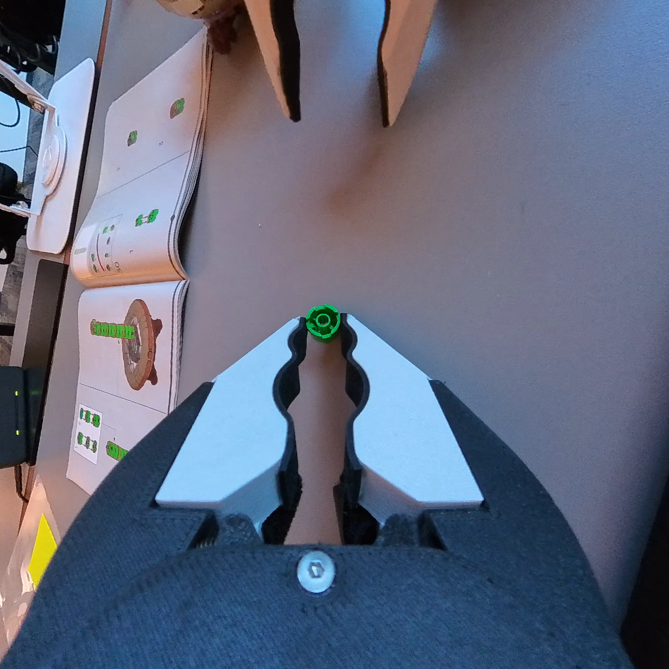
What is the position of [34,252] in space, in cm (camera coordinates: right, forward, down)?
(-42.1, 44.3, -11.3)

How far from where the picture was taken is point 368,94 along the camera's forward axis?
164 millimetres

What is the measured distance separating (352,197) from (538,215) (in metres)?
0.082

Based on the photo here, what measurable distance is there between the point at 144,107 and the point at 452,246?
0.321 m

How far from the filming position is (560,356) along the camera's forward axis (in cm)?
10.9

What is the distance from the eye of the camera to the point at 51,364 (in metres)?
0.382

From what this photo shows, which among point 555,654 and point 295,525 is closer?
point 555,654

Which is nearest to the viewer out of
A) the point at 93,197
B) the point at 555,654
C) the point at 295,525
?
the point at 555,654

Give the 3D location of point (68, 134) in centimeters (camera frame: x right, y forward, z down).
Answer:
(-32.5, 39.4, -24.2)

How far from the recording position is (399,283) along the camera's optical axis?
5.67 inches

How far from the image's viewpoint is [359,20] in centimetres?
17.2

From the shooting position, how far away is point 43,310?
40.1cm

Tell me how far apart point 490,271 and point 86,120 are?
18.54 inches

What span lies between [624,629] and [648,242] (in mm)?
111

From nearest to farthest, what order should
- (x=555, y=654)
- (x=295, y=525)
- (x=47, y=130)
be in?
(x=555, y=654), (x=295, y=525), (x=47, y=130)

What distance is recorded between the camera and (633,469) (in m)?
0.096

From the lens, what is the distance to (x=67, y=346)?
34.5 cm

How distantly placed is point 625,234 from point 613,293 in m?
0.018

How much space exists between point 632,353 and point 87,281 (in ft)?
1.304

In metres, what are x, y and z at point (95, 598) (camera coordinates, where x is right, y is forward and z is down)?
(-0.038, 0.048, 0.042)

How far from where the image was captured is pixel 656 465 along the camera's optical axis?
0.308 feet

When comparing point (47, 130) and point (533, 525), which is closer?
point (533, 525)

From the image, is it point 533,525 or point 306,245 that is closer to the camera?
point 533,525
